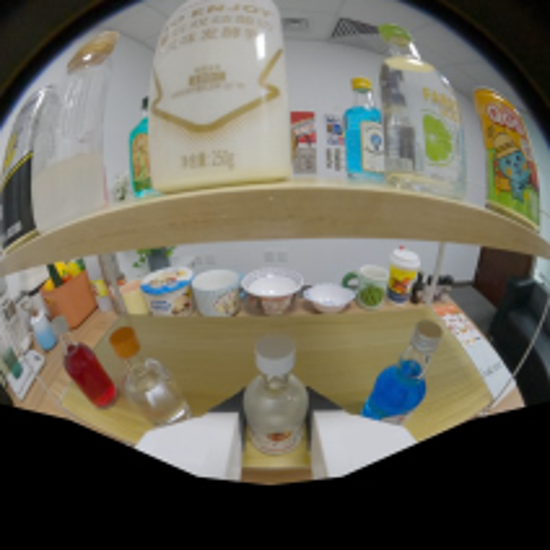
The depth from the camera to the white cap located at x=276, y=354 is 9.9 cm.
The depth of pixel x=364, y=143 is 13.7 cm.
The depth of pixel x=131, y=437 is 12.2 cm.
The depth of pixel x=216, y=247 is 196.4 cm.
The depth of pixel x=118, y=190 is 104.6 cm.
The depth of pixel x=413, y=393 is 10.7 cm.
